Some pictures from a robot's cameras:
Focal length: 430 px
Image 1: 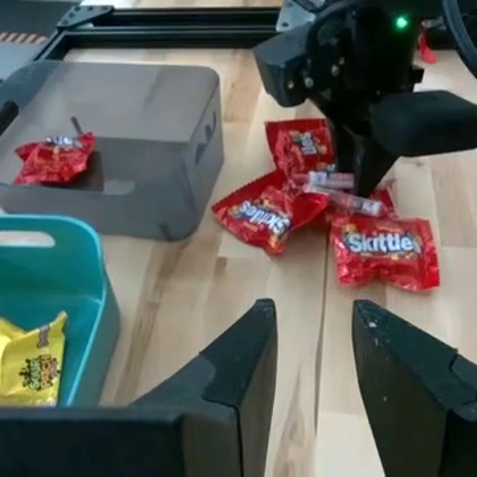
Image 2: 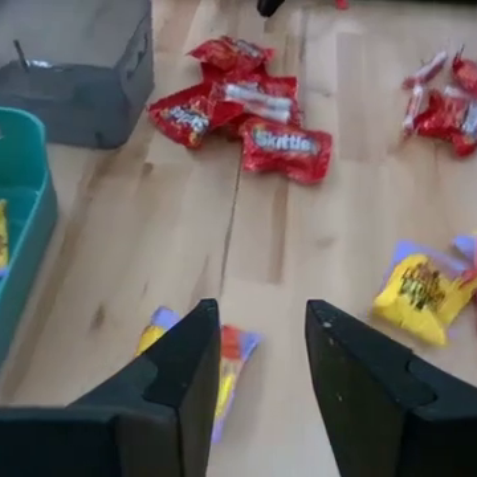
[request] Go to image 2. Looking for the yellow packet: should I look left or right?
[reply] Right
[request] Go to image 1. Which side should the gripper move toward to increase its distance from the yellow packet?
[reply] Right
